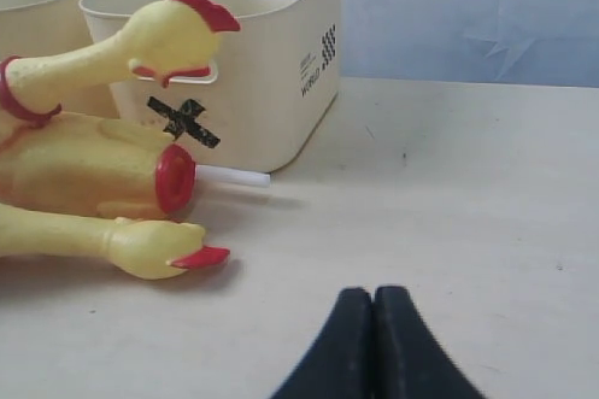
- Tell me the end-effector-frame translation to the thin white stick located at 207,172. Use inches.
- left: 5.3 in / down: 4.1 in / forward: 14.6 in
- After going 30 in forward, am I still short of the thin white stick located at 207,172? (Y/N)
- N
